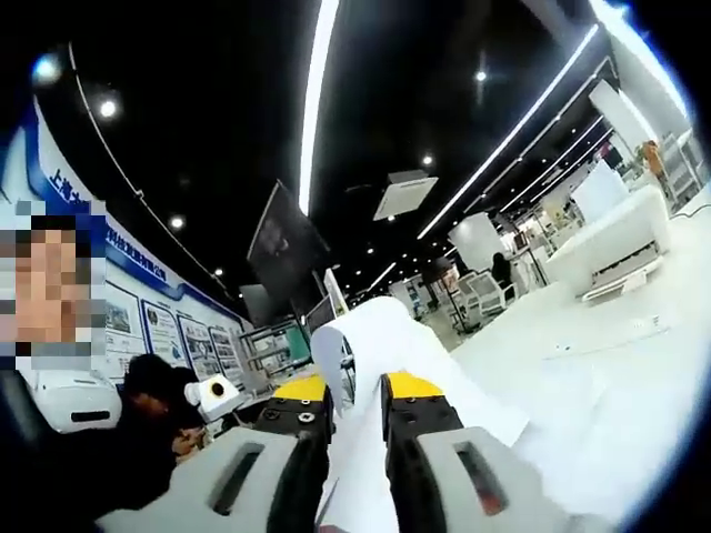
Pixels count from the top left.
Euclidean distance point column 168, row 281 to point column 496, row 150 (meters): 5.38
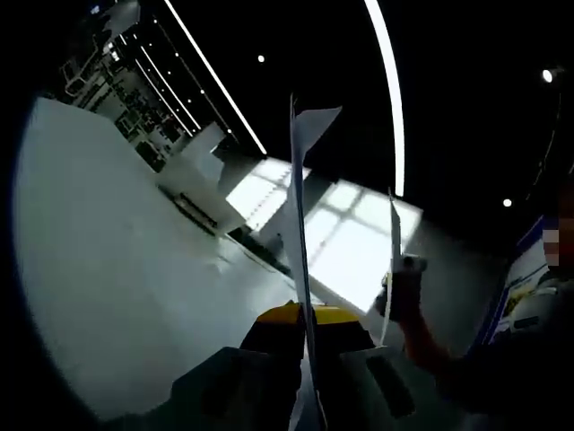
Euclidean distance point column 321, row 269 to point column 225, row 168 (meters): 4.56
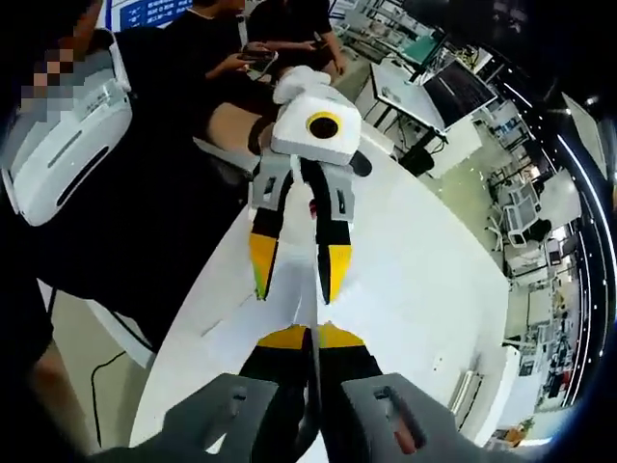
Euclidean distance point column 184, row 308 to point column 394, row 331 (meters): 0.41
